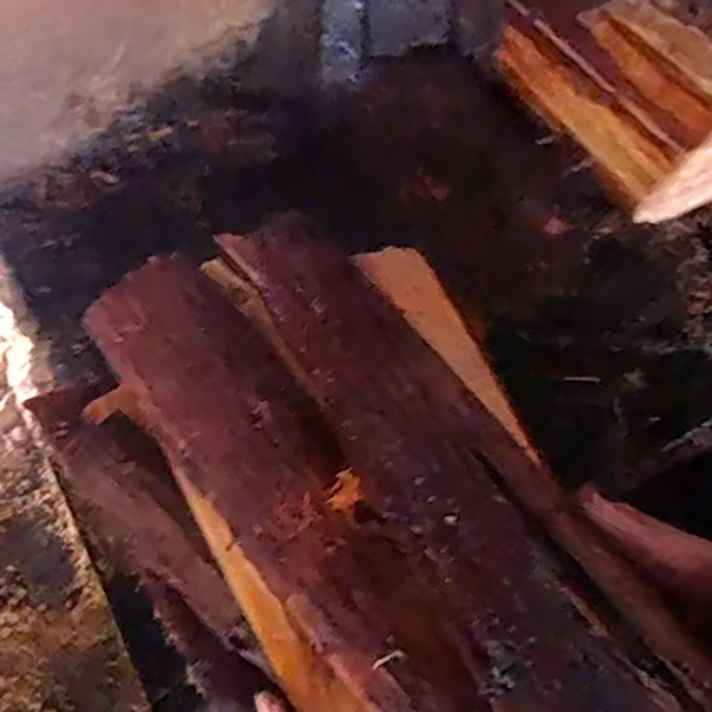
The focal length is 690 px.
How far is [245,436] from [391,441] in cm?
9.3

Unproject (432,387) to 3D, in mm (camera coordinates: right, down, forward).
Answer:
(51, 24, 485)

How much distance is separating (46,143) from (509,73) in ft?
1.447

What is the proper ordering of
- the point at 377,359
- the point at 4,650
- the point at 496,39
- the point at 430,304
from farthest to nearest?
the point at 4,650 → the point at 496,39 → the point at 430,304 → the point at 377,359

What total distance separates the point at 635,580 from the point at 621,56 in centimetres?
42.6

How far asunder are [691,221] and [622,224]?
5.9 centimetres

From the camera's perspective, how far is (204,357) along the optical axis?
46.1 centimetres

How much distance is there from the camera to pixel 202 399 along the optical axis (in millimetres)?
446

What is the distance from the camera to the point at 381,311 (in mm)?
512

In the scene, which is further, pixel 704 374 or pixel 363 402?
pixel 704 374

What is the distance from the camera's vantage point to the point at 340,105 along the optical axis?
0.758 meters

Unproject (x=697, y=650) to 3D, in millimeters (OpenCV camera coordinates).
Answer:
(196, 173, 419)

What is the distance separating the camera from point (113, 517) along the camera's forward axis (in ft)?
1.455

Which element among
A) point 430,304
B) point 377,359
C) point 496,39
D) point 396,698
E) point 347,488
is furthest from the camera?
point 496,39

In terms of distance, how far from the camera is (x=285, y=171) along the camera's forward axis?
0.752 m

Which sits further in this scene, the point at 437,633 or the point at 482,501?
the point at 482,501

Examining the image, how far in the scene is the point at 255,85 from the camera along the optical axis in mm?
725

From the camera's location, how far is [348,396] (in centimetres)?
44.8

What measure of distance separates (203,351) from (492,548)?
22.4 cm

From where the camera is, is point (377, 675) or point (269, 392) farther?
point (269, 392)

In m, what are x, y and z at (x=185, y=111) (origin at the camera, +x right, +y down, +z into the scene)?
(-0.175, -0.247, 0.700)

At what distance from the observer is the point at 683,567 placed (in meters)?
0.455

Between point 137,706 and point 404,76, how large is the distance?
3.554 ft
